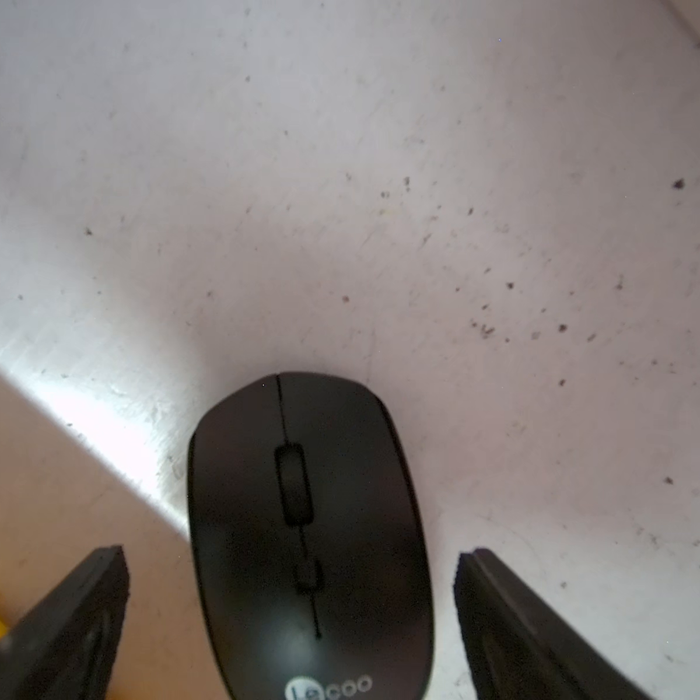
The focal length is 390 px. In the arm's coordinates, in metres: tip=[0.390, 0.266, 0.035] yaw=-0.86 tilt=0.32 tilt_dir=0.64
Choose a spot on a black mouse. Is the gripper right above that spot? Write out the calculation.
Black mouse: at (309, 533)
Where the gripper would land: (303, 573)
Offset right in the image ≈ 0.001 m
Offset up in the image ≈ 0.011 m
Image right, in the arm's axes = (cos(yaw), sin(yaw)) = (cos(-0.86), sin(-0.86)) = (0.652, -0.758)
Image up, in the arm's axes = (-sin(yaw), cos(yaw)) = (0.758, 0.652)
Move = offset right × image right + offset up × image up = 0.001 × (0.652, -0.758) + 0.011 × (0.758, 0.652) = (0.009, 0.006) m
Target = tip + move = (0.390, 0.266) + (0.009, 0.006) = (0.399, 0.272) m
Length of the move = √(0.009² + 0.006²) = 0.011 m
Lined up (within 0.02 m)? 0.011 < 0.02, so yes
